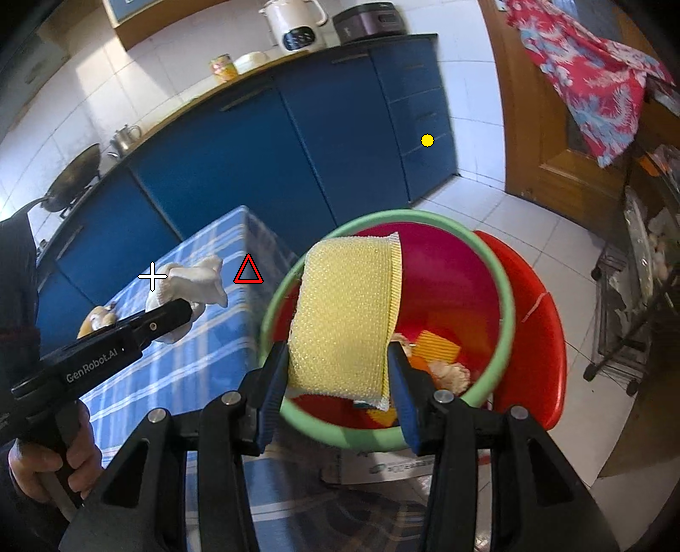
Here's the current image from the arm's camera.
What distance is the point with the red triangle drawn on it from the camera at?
~32 cm
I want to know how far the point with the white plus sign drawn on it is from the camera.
~41 cm
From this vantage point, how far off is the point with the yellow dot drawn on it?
~99 cm
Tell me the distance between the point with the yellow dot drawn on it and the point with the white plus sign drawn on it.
~114 cm
